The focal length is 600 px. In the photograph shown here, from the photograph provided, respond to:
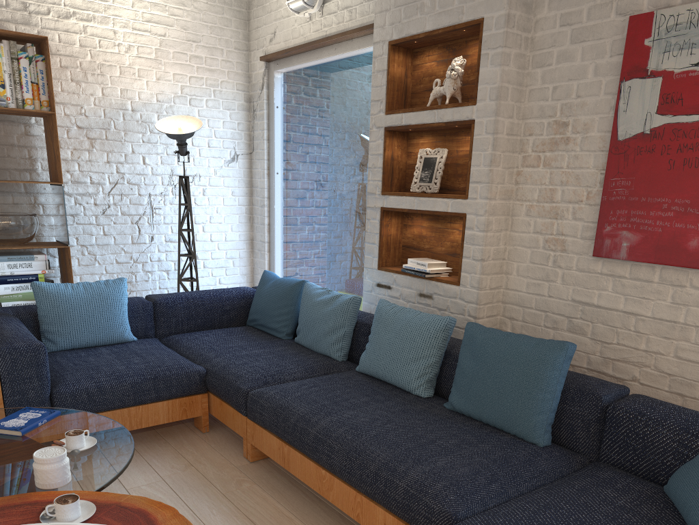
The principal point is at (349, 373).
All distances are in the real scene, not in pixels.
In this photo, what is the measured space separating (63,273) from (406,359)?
2.73 meters

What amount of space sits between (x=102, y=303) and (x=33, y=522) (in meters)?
2.08

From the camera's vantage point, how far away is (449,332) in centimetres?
284

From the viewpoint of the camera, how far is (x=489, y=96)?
2.81 meters

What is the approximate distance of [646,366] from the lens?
2584mm

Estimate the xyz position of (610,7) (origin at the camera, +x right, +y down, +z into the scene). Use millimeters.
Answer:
(1084, -1516, 2470)

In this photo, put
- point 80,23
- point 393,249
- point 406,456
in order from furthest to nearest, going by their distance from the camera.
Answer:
1. point 80,23
2. point 393,249
3. point 406,456

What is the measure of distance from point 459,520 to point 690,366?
1.27 meters

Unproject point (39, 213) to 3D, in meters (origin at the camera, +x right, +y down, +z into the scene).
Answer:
(-2.18, -1.13, 4.20)

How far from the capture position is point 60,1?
3951 mm

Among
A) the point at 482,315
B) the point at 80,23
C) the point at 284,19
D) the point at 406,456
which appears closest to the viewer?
the point at 406,456

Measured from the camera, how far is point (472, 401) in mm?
2566

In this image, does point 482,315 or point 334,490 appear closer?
point 334,490

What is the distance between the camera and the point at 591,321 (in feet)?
9.05

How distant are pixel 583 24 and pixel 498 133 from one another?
0.54 meters

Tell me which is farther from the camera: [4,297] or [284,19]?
[284,19]

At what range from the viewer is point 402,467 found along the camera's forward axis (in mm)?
2162

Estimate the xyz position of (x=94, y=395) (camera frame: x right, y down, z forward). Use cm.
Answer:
(-127, 11, 297)

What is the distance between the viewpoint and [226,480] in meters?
2.88

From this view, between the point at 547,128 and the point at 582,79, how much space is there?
0.80 ft

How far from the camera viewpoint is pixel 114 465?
2091mm

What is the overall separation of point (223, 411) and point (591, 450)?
1.87 meters

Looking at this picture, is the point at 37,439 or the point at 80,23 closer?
the point at 37,439
